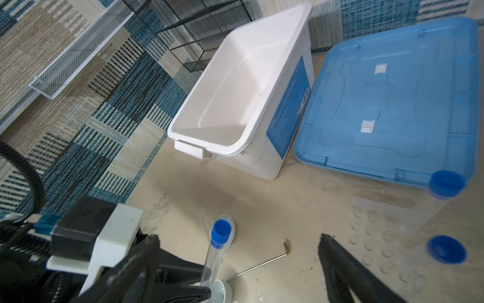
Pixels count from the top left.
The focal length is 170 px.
Relative to where the large white bin seen at column 236, row 121 is, is the small white dish seen at column 222, row 294 farther from the lens or closer to it?
a: farther
b: closer
=> b: closer
The large white bin seen at column 236, row 121 is the goal: which vertical direction on screen gets the small white dish seen at column 222, row 294 there?
a: up
b: down
=> a: up
To line the gripper up with the small white dish seen at column 222, row 294 along the image's horizontal axis, should it move left or right?
a: right
b: left
=> b: left
